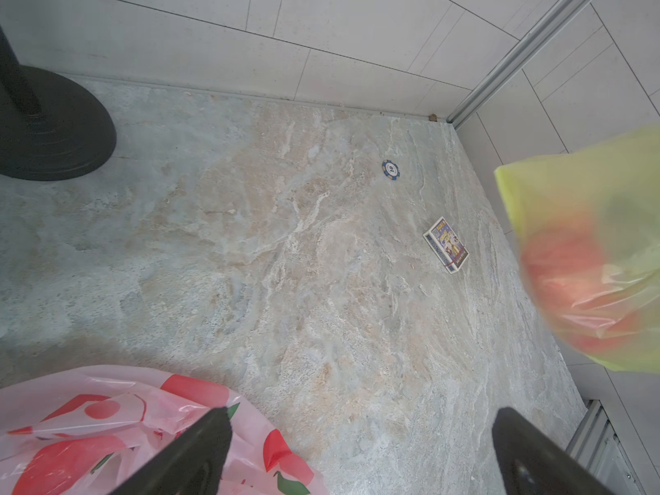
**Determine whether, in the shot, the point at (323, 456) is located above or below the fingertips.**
below

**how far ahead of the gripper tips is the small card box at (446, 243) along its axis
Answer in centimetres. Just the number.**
39.7

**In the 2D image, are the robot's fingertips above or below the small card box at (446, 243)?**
below

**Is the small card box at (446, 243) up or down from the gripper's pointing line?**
down

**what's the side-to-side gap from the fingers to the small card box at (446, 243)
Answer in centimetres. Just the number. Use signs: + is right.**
14.9

